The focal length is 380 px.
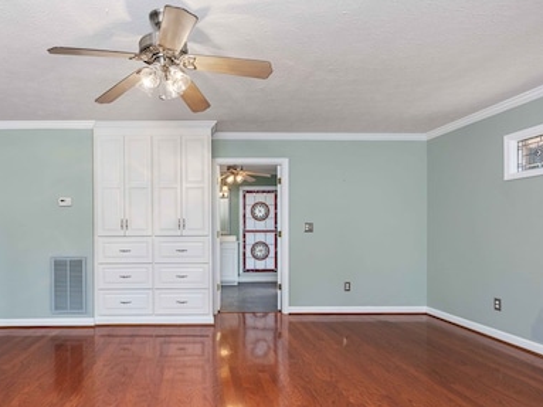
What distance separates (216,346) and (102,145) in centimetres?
261

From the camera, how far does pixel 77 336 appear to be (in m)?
3.65

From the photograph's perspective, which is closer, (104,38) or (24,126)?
(104,38)

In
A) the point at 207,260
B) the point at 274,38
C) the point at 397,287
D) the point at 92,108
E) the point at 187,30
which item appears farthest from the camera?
the point at 397,287

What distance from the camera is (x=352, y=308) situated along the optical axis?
17.1 feet

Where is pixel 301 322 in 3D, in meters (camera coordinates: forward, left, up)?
(4.64, -0.32, -1.45)

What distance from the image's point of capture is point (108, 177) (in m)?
4.24

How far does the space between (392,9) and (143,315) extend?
3.68 metres

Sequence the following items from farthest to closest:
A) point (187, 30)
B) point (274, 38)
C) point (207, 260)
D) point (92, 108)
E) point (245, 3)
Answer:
point (207, 260) → point (92, 108) → point (274, 38) → point (245, 3) → point (187, 30)

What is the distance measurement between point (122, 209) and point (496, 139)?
4.04 meters

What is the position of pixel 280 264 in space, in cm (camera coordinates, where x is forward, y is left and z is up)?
(525, -7, -85)

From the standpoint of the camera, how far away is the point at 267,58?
2.86 meters

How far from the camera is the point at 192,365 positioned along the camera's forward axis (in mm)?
2996

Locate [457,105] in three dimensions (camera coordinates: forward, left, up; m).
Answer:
(4.38, -1.79, 0.95)

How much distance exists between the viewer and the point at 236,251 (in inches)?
302

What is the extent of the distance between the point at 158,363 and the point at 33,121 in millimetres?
3067

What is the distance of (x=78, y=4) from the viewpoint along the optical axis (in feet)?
6.59

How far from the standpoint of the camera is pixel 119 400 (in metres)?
2.27

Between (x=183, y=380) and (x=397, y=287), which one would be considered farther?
(x=397, y=287)

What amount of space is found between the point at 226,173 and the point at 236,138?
2009 mm

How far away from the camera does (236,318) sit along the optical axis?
4.73 metres

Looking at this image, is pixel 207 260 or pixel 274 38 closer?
pixel 274 38

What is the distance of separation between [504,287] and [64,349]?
4355mm
